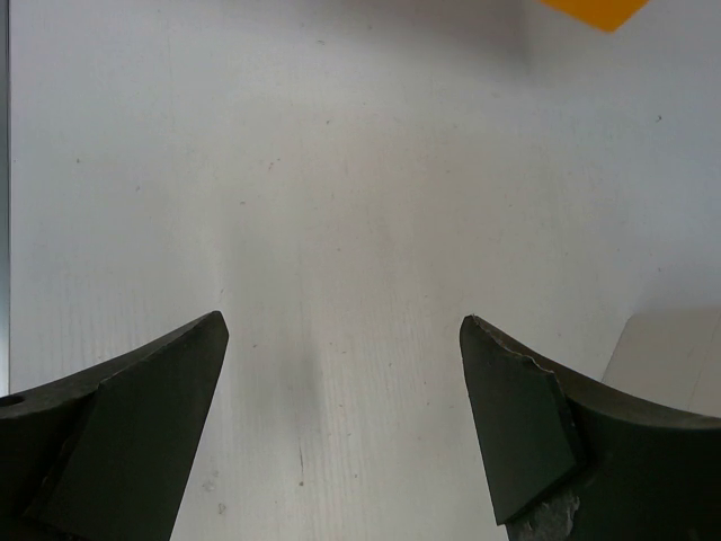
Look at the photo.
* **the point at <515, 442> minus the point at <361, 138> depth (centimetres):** -23.0
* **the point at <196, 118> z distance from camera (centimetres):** 29.9
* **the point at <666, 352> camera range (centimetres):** 31.1
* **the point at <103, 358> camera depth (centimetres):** 25.6
